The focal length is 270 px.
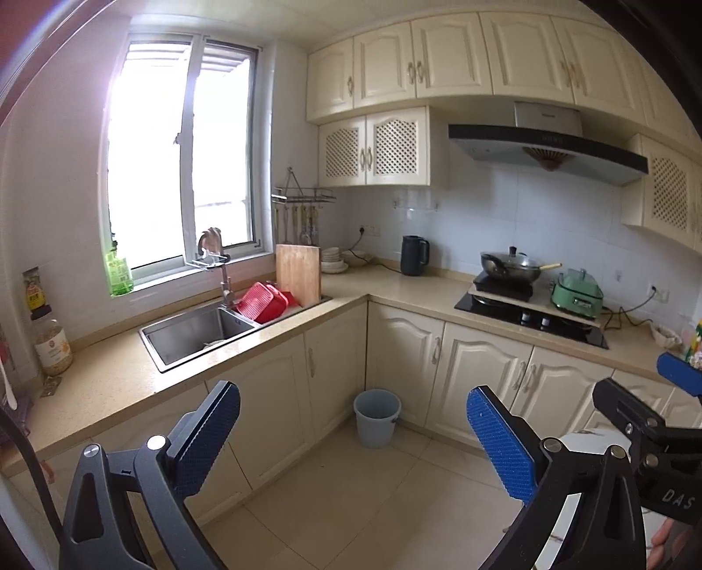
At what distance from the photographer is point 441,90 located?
0.916 meters

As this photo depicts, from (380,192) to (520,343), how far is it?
52.27 inches

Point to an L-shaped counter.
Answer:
(395, 290)

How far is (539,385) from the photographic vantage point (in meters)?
0.993

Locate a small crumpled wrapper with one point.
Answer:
(51, 388)

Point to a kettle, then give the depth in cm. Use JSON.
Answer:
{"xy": [413, 255], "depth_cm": 160.5}

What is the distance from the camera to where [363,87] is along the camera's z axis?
111.4 centimetres

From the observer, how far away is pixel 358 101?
3.820 ft

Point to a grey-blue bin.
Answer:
[377, 417]

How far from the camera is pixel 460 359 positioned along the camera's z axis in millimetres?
1204

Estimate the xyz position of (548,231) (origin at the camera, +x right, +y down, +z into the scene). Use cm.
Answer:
(115.0, -41.2, 122.6)

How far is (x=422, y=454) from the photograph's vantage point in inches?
50.24

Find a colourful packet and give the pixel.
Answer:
(693, 347)

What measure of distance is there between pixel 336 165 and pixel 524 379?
5.192 ft

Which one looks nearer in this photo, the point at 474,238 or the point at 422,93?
the point at 422,93

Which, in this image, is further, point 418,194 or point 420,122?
point 418,194

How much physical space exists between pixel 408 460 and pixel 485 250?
4.266 feet

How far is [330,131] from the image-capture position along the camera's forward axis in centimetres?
145.2

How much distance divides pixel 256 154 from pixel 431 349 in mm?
1412

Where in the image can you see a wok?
(509, 265)

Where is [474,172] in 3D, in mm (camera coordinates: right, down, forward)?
(741, -782, 1368)

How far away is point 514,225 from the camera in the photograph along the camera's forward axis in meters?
1.346
